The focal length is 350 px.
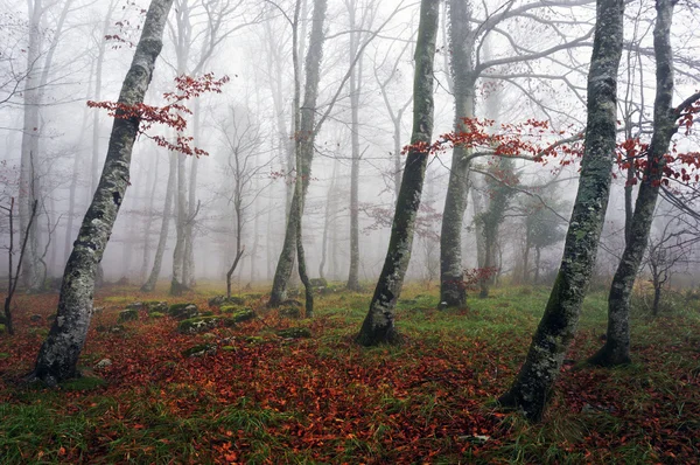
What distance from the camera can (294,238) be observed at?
11.5 m

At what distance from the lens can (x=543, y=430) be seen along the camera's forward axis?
3592mm

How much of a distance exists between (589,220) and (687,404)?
265 cm

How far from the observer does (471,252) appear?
33.7m

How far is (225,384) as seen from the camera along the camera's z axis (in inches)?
189

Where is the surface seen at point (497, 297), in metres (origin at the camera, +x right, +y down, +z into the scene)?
(5.13, 2.25, 12.02)

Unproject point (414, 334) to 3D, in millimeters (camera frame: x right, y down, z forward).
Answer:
(1310, 2065, 7004)

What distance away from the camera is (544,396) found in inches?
148

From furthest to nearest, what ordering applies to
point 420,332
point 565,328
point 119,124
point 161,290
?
point 161,290 > point 420,332 > point 119,124 > point 565,328

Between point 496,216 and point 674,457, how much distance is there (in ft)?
36.6

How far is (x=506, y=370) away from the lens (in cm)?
518

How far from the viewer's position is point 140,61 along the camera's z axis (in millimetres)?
6000

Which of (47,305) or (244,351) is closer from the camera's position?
(244,351)

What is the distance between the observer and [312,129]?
12672 mm

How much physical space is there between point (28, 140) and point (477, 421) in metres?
22.3

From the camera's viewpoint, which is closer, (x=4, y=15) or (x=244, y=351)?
(x=244, y=351)

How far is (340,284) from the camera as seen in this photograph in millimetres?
17406

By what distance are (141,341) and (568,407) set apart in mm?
7688

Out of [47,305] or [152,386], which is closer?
[152,386]

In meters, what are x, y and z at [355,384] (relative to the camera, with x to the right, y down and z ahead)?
(0.07, 2.09, 4.75)

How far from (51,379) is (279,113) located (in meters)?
19.1

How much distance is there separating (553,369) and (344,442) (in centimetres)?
235

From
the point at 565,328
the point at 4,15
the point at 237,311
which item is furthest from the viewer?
the point at 4,15
